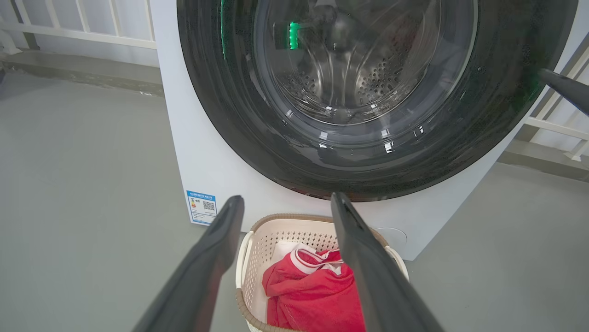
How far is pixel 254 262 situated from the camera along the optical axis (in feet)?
1.404

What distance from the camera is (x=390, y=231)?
0.489 meters

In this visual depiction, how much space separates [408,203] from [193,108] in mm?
433

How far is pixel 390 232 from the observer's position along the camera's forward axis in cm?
49.1

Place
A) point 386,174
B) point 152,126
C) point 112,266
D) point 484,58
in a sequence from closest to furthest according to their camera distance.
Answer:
point 484,58 < point 386,174 < point 112,266 < point 152,126

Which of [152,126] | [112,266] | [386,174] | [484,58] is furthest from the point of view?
[152,126]

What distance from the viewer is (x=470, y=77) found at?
28.2 cm

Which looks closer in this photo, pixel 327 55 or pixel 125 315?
pixel 327 55

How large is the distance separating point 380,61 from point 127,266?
1.992 ft

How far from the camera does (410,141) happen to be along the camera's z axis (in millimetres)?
345

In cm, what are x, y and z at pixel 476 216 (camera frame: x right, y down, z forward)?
(61.5, 18.8, 73.2)

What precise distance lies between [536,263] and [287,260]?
2.407 feet

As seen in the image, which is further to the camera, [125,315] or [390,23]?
[125,315]

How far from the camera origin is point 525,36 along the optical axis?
236mm

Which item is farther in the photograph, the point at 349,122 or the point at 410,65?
the point at 349,122

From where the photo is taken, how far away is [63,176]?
611 mm

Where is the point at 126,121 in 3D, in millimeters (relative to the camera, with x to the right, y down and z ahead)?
(-654, -155, 867)

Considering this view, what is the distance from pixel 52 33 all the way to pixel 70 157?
0.843 metres

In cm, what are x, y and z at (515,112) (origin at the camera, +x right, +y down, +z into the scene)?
(29.1, -6.3, 27.9)

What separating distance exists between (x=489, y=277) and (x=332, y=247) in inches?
16.70

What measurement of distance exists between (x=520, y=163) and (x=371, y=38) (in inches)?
54.10

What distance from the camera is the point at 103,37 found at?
3.312 ft

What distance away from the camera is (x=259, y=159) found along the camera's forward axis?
0.376m
